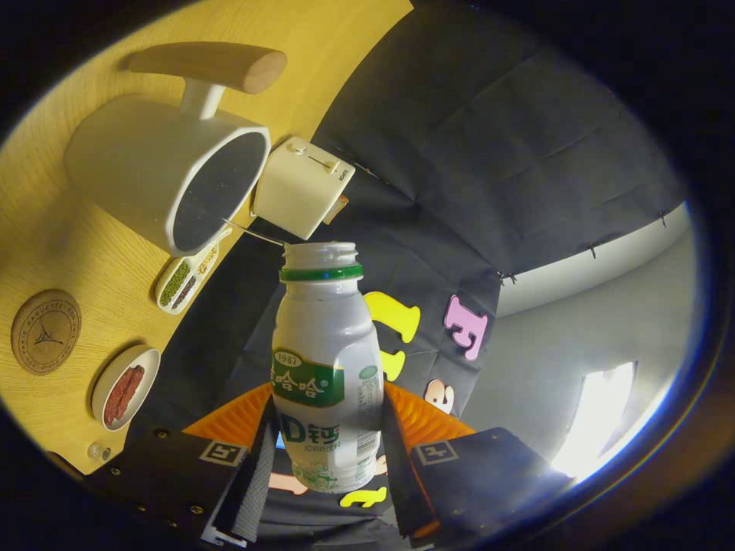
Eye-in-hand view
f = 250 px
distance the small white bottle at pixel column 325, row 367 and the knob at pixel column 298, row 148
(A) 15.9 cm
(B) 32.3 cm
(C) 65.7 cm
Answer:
(C) 65.7 cm
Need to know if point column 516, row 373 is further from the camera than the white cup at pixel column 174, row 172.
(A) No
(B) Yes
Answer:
(B) Yes
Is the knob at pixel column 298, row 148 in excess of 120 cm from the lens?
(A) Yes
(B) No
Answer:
(B) No
